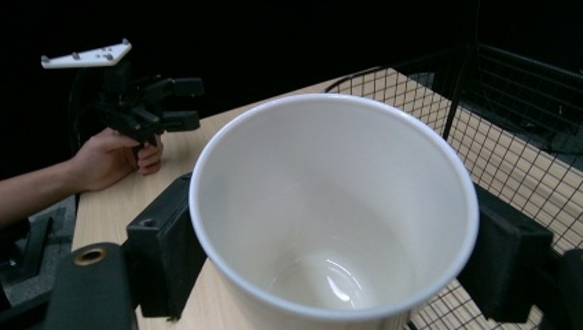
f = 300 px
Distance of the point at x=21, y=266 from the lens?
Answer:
Close to 109.7 cm.
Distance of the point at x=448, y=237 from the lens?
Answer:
Close to 7.0 cm.
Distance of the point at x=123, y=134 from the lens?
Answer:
Close to 38.6 cm.
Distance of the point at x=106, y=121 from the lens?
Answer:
Close to 36.6 cm.
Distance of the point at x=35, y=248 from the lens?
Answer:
Close to 115.1 cm.
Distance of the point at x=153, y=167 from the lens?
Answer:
Close to 43.9 cm.
